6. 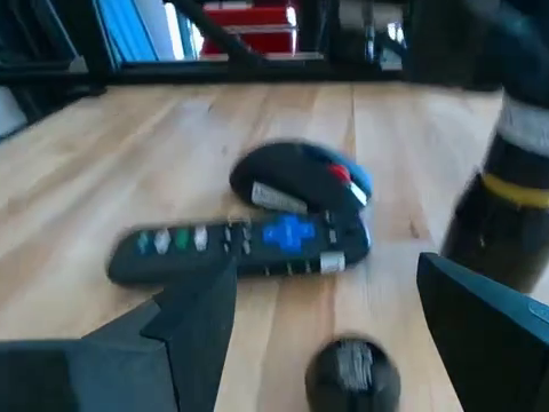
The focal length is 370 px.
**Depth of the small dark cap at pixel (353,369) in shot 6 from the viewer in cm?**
13.0 centimetres

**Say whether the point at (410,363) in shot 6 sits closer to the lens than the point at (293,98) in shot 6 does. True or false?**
True

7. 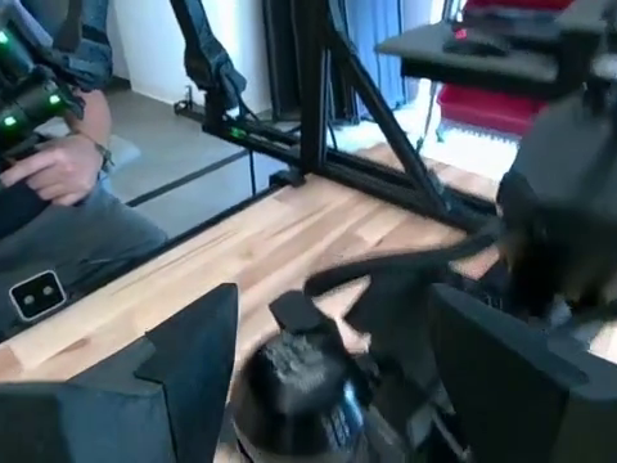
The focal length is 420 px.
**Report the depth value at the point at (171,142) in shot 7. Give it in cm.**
248.4 centimetres

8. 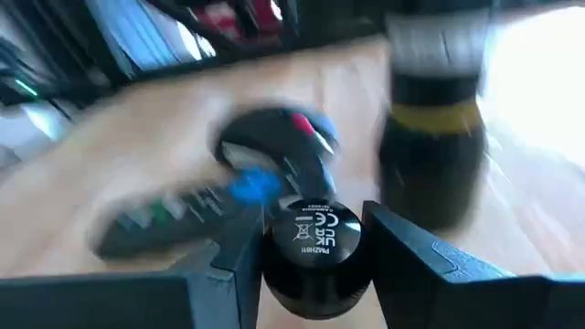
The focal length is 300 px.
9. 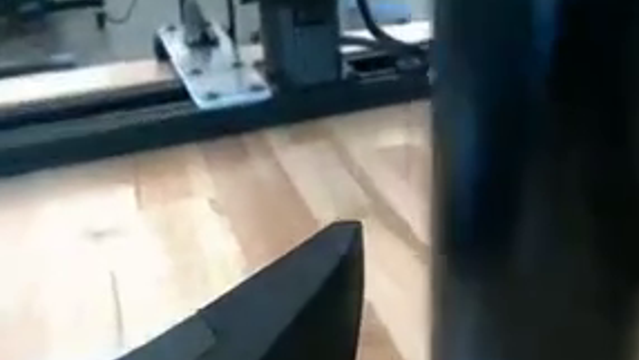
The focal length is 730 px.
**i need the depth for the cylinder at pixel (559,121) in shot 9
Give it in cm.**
8.4 centimetres

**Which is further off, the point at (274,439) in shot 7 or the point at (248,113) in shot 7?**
The point at (248,113) in shot 7

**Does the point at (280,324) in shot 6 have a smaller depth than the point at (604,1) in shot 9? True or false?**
False

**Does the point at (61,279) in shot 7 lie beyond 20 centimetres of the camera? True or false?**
True

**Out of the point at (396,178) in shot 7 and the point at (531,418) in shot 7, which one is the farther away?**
The point at (396,178) in shot 7

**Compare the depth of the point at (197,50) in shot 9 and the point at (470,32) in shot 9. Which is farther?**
The point at (197,50) in shot 9

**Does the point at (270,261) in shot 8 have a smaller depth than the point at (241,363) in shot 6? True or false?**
True

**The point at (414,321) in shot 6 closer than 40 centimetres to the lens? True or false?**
True

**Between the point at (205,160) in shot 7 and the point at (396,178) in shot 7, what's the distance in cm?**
182.0 centimetres

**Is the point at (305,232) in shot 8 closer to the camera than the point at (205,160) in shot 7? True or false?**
True

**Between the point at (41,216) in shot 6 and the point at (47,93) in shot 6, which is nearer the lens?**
The point at (41,216) in shot 6

